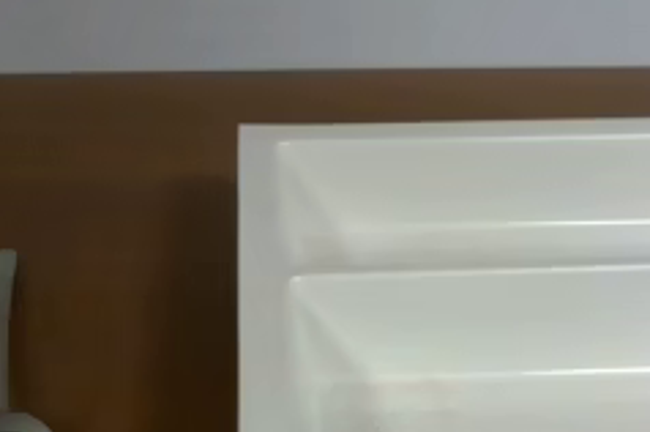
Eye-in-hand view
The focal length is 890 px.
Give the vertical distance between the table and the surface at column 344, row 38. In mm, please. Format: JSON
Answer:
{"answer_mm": 23}
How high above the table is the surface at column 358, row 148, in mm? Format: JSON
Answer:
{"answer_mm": 48}
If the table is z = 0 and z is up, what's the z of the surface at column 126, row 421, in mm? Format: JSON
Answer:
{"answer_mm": 0}
